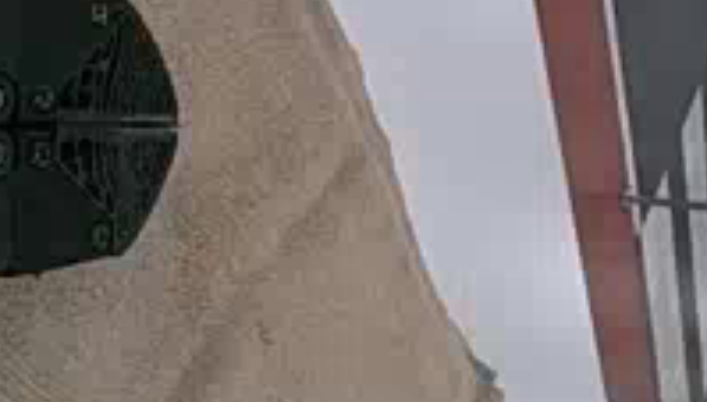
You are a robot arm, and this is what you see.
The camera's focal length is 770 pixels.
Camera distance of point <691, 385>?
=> roughly 4.98 m
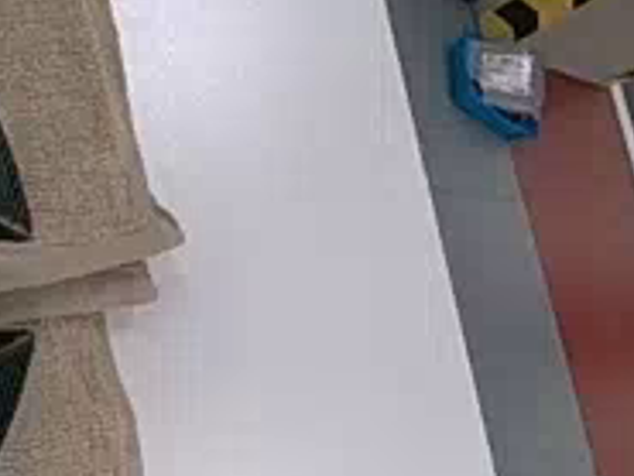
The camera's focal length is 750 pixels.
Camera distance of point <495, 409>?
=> roughly 1.75 m
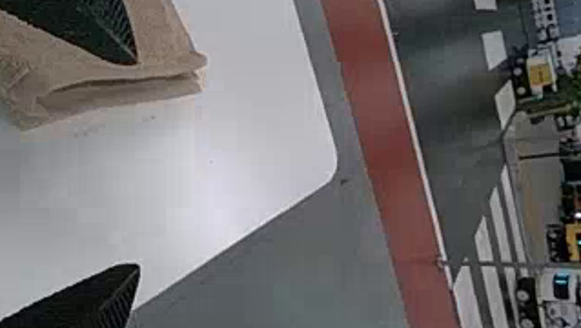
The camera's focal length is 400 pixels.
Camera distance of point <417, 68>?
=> roughly 3.38 m
